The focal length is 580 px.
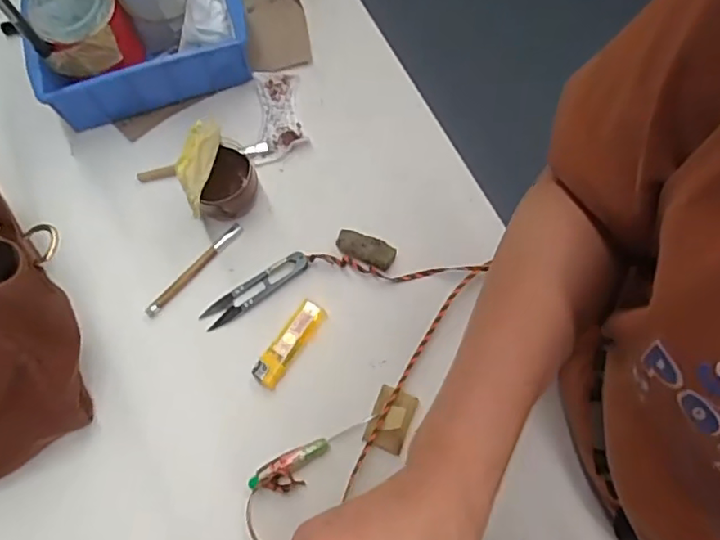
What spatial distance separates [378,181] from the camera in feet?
1.788

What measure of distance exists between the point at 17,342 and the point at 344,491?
260 mm

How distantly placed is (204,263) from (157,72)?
18.1 cm

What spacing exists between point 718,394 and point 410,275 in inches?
11.86

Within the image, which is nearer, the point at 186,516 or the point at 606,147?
the point at 606,147

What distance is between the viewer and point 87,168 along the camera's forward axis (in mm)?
570

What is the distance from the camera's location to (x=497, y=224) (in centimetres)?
51.8

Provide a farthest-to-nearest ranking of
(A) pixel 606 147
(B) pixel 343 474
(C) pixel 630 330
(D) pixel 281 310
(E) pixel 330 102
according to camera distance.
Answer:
1. (E) pixel 330 102
2. (D) pixel 281 310
3. (B) pixel 343 474
4. (A) pixel 606 147
5. (C) pixel 630 330

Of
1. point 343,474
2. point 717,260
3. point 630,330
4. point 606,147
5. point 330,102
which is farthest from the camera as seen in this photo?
point 330,102

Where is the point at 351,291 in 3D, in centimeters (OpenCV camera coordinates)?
(-0.8, 1.9, 50.4)

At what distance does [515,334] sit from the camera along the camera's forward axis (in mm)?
310

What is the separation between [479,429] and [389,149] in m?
0.342

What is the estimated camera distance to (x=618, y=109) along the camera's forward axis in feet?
0.970

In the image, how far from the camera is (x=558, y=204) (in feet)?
1.125

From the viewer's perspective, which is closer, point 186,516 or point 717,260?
point 717,260

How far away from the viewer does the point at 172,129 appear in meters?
0.563

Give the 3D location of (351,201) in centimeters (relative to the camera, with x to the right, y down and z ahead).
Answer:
(-0.8, -6.2, 53.2)

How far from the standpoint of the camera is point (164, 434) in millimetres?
501

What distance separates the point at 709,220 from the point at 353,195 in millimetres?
346

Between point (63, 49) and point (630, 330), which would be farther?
point (63, 49)

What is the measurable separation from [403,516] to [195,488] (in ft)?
0.976

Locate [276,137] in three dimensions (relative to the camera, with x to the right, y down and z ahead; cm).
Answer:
(-8.1, -12.8, 55.8)

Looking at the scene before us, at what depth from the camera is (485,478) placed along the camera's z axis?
0.274 meters
